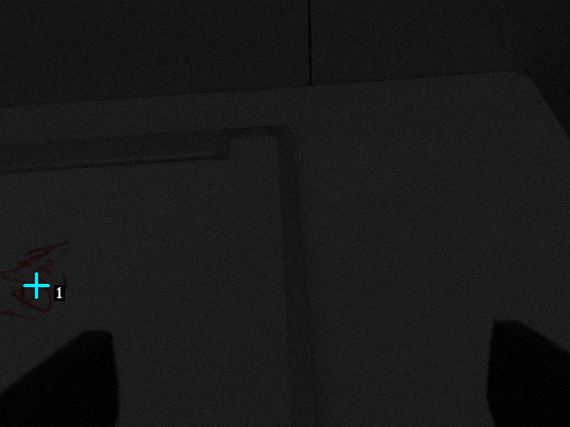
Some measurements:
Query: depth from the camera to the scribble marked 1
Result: ~483 mm
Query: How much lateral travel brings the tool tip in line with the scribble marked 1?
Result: left: 223 mm
